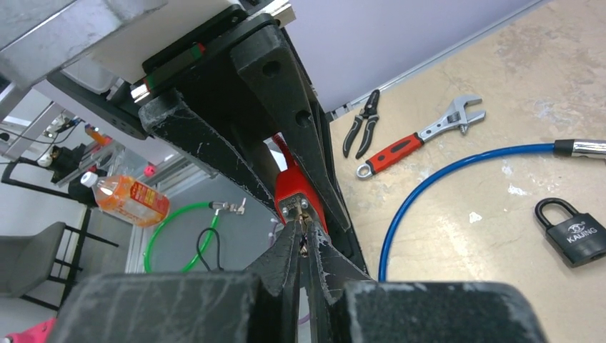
Q: How deep is the black padlock located at (577, 236) relative to the fingertips, in the gripper's pointing direction?
(A) 11.8 cm
(B) 24.8 cm
(C) 5.6 cm
(D) 52.2 cm
A: A
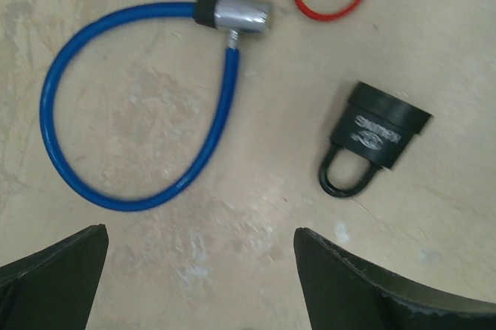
Q: How deep is the black padlock located at (381, 122) relative to the fingertips, in the gripper's pointing direction?
(A) 6.1 cm
(B) 3.6 cm
(C) 10.3 cm
(D) 2.1 cm
A: C
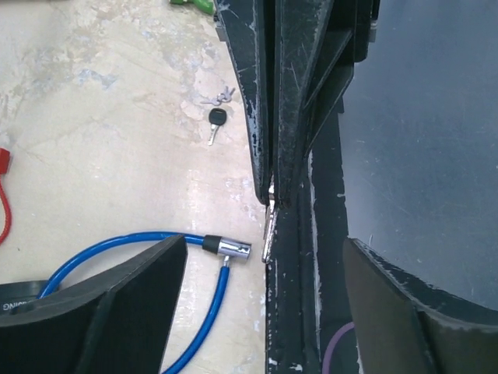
Q: How deep is the key located at (217, 116) relative to the fingertips, in the gripper's pointing direction?
(A) 66.5 cm
(B) 34.4 cm
A: B
